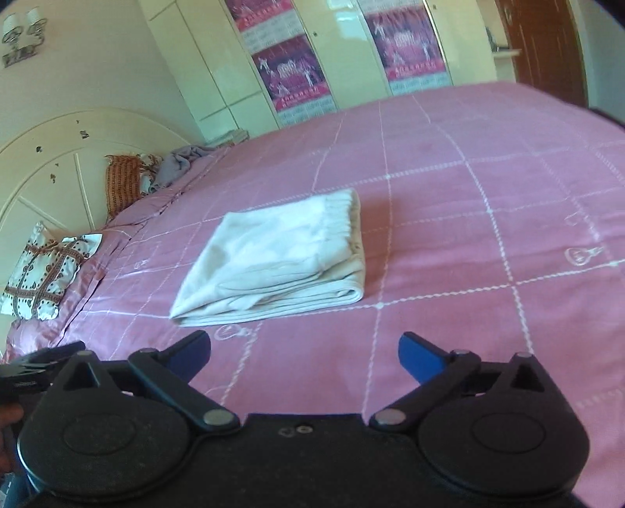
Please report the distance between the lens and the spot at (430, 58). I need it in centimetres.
128.5 cm.
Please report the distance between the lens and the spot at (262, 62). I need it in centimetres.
149.1 cm.
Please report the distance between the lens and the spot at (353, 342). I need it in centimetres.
28.7 cm.
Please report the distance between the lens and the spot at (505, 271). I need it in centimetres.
27.2 cm.
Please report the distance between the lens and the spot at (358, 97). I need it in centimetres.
156.4 cm.
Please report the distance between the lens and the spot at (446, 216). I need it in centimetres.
37.8 cm.
